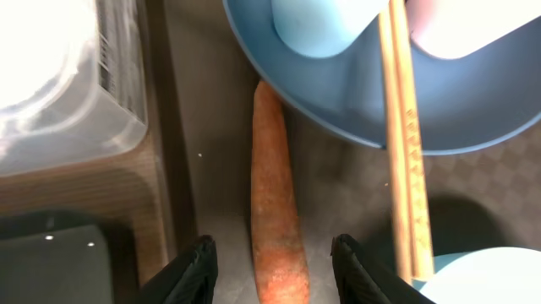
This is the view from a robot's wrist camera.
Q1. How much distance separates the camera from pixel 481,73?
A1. about 0.175 m

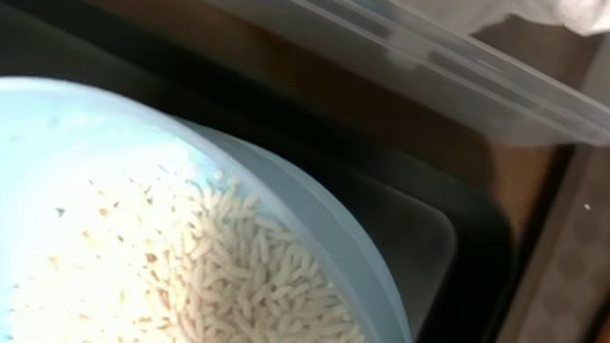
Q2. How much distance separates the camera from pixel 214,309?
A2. about 0.123 m

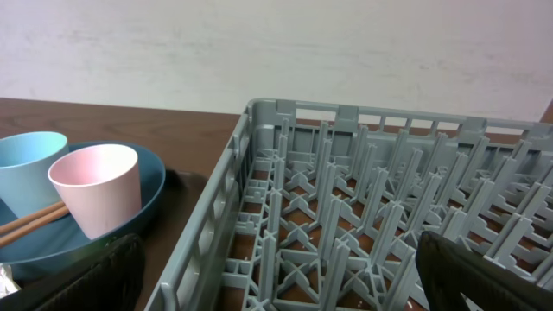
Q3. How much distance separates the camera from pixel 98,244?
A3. about 0.235 m

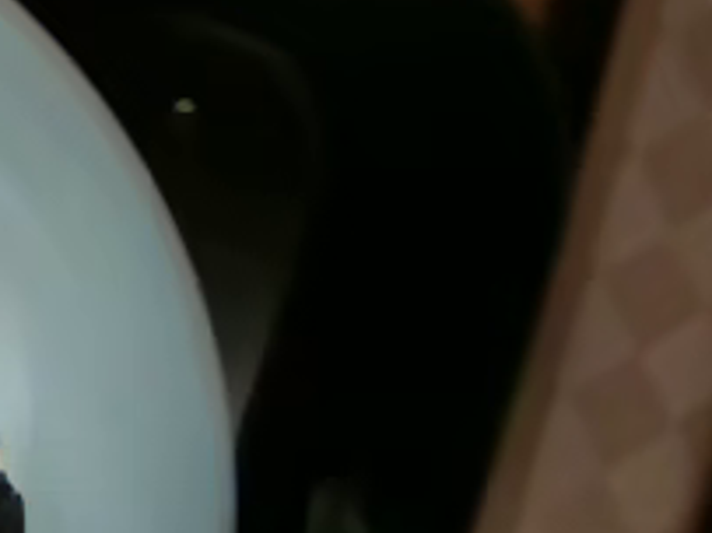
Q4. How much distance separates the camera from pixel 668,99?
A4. about 0.167 m

